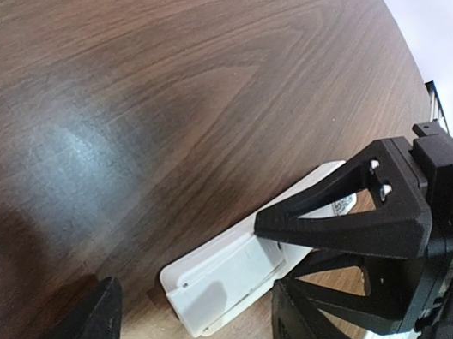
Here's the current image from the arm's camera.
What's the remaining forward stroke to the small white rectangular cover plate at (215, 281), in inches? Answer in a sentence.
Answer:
The along-axis distance from the fingertips to the small white rectangular cover plate at (215, 281) works out to 0.7 in.
